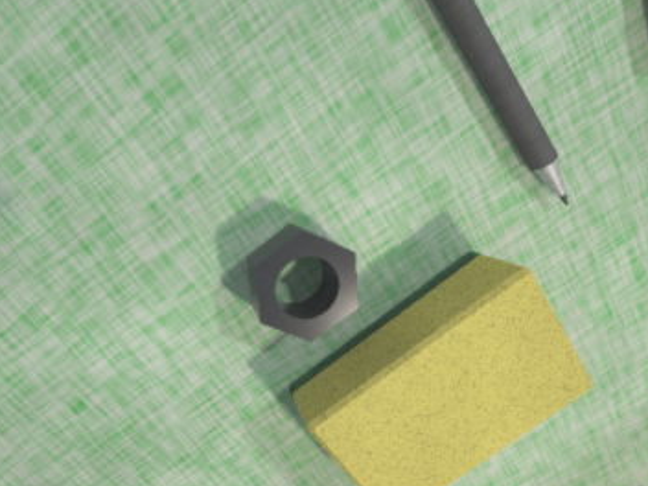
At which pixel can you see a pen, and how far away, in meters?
[481,50], 0.184 meters

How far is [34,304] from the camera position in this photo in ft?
0.50

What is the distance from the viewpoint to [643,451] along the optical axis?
0.27m

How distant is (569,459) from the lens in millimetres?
253

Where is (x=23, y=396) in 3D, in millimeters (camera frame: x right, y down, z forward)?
(-129, 65, 156)

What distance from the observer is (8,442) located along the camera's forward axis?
0.512ft

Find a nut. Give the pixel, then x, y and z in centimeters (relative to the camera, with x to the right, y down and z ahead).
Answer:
(317, 304), at (-0.5, 2.6, 18.0)

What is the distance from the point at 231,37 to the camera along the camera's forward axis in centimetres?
16.3

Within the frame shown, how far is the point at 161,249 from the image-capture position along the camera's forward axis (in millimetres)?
166

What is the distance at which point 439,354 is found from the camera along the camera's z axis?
6.85 inches

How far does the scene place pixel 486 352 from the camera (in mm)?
180

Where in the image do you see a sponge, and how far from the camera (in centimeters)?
(440,381), 17.7 centimeters
